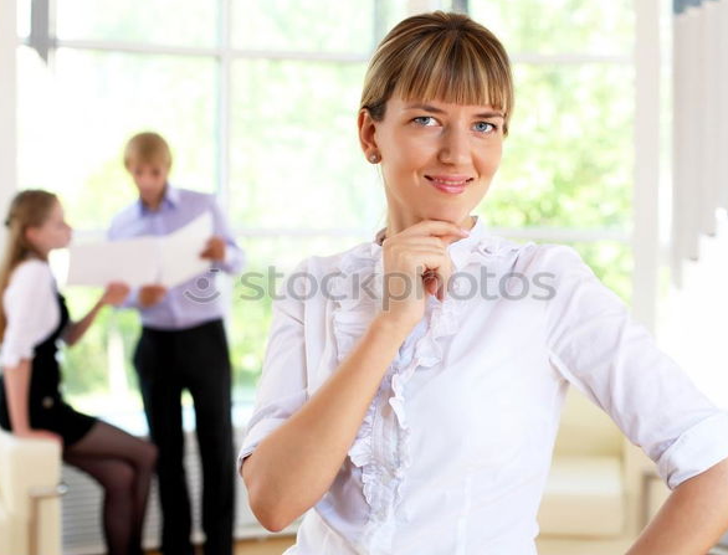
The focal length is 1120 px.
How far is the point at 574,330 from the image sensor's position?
120 cm

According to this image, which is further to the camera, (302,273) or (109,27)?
(109,27)

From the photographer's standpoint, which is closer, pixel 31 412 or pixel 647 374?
pixel 647 374

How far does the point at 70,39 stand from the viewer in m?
4.64

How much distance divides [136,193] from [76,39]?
682 mm

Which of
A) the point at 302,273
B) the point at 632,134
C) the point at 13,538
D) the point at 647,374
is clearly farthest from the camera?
the point at 632,134

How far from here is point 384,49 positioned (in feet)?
4.27

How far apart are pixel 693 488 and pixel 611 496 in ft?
9.20

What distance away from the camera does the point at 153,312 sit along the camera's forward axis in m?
4.15

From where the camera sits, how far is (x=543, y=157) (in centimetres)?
485

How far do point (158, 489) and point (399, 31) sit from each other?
3315mm

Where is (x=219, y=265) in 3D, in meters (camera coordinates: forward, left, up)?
(4.25, 0.55, 0.05)

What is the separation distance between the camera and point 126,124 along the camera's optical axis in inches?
189

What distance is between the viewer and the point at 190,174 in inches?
193

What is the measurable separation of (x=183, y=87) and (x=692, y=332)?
241 cm

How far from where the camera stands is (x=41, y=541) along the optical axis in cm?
368

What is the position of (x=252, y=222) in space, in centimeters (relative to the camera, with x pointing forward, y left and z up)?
(498, 49, 24)

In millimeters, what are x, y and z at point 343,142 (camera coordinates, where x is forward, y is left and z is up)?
(5081, 93, 615)

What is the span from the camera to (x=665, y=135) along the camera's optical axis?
4.67 m

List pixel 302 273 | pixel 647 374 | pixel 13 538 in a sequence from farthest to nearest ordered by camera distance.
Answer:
pixel 13 538
pixel 302 273
pixel 647 374

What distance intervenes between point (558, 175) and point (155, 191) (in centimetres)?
175

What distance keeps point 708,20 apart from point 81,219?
2.69 meters

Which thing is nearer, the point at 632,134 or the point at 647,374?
the point at 647,374
